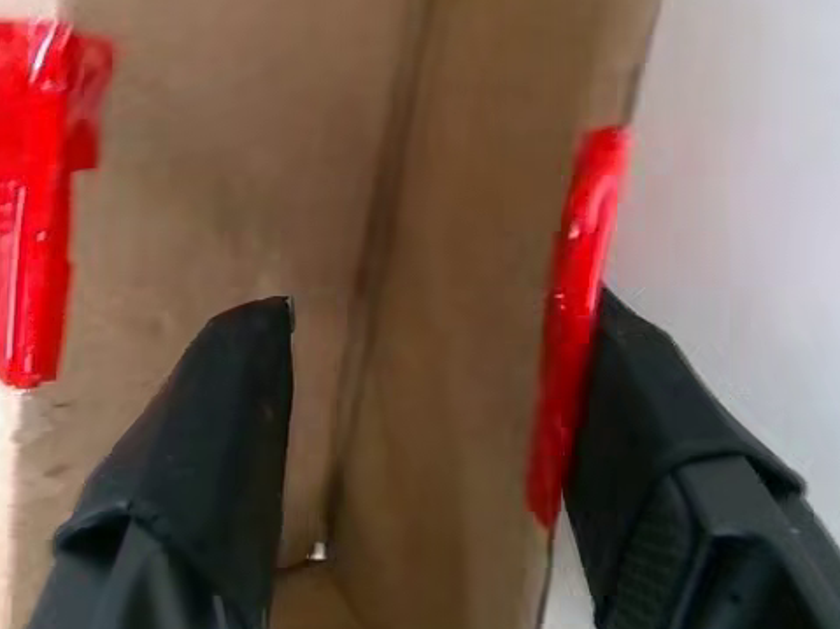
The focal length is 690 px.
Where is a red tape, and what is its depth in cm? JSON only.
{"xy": [600, 158], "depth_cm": 6.4}
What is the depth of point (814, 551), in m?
0.057
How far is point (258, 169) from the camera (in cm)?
10.0
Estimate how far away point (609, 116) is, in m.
0.068
